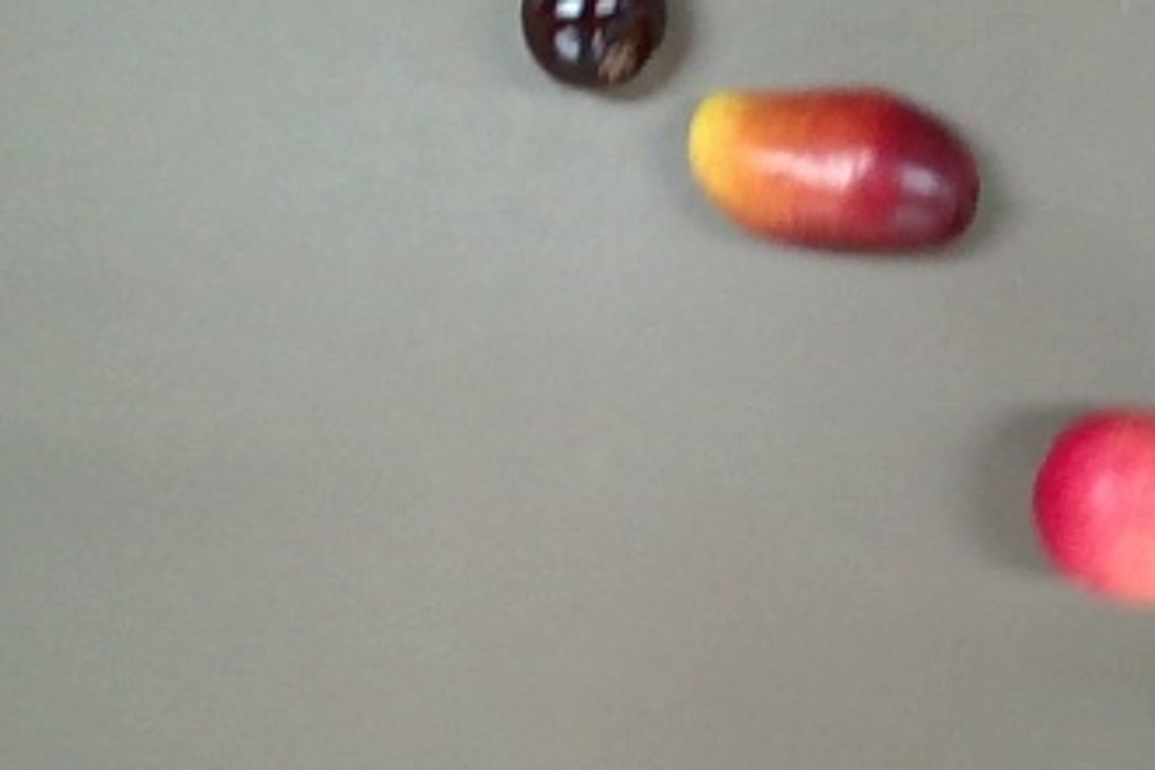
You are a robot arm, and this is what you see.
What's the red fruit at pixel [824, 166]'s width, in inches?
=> 2.5
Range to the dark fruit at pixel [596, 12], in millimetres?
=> 552
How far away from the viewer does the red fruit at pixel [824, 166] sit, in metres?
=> 0.535
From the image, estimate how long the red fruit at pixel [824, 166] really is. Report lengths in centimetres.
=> 11.5
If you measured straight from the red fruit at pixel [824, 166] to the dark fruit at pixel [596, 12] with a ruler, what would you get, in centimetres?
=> 11.4
